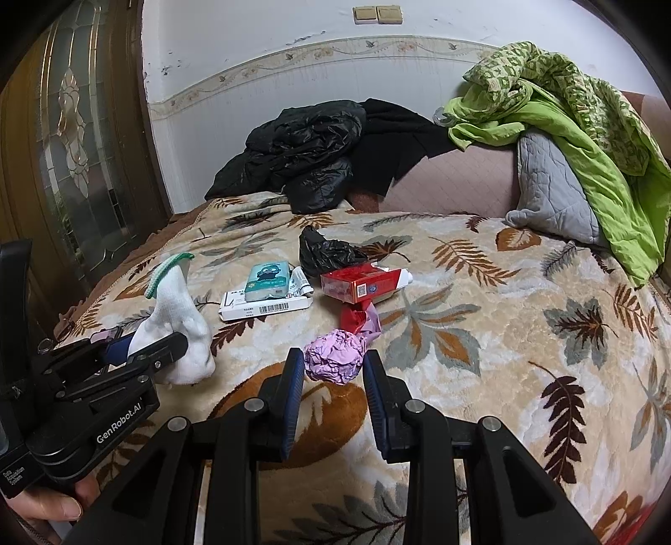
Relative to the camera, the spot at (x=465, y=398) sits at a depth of 19 centimeters.
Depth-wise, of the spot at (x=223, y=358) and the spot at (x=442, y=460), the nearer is the spot at (x=442, y=460).
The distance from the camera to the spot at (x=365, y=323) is 23 centimeters.
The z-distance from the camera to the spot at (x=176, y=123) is 85 centimeters.
